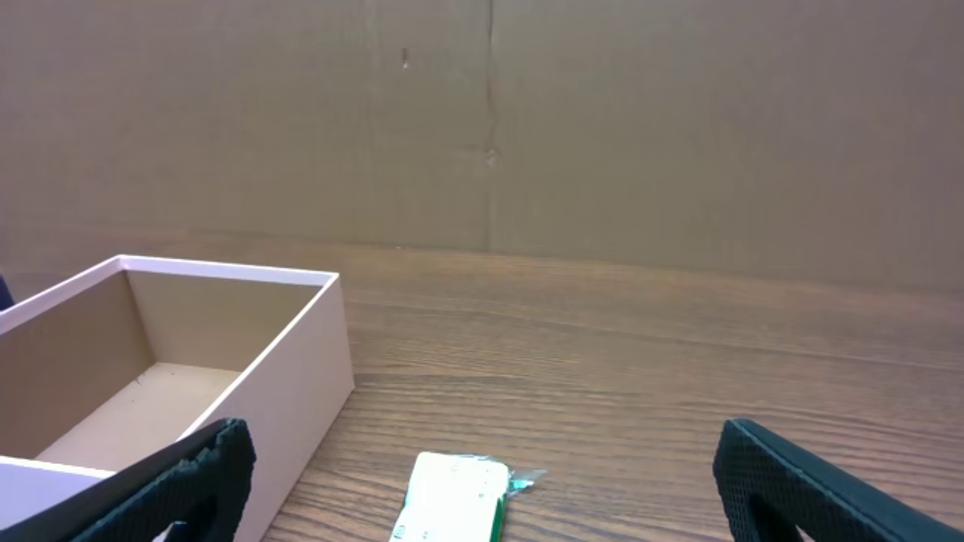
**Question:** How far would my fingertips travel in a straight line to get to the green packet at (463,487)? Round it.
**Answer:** 21 cm

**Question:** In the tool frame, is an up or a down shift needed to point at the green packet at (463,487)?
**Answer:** down

